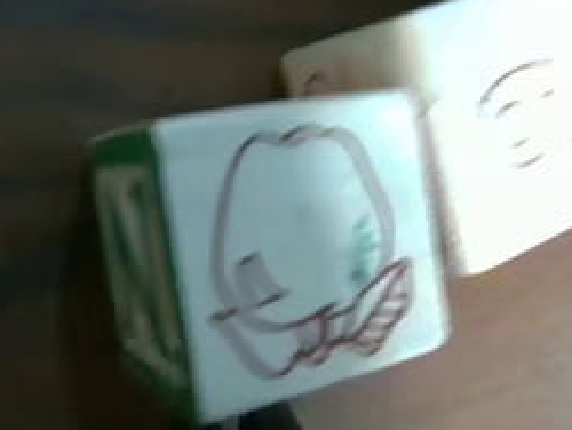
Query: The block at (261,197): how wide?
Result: approximately 1.5 inches
